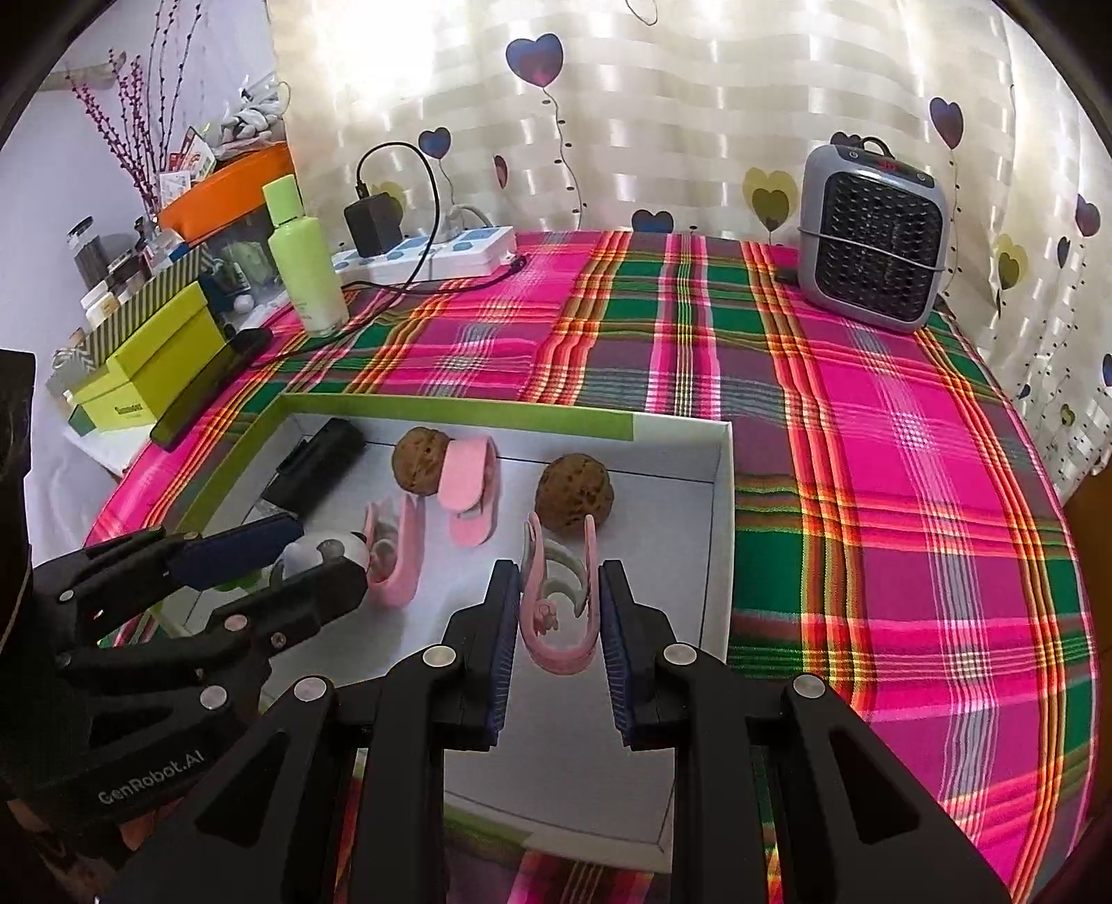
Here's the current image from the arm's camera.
If the grey fan heater @ column 874, row 218 were pushed sideways until it fit snugly against the pink clip @ column 469, row 478, which way would it travel in the photo, right or left?
left
If this photo were flipped horizontally, left to right, would the pink clip @ column 469, row 478 be on the right or left side of the grey fan heater @ column 874, row 218?
right
Should someone behind the camera, looking the same way, grab the plaid cloth @ column 905, row 547 with their right or left hand if they want to reach across their body?
left
